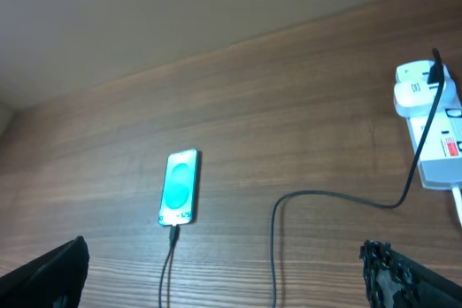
Looking at the image, does the phone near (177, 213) sit to the right of the end effector?
(1) Yes
(2) No
Answer:
2
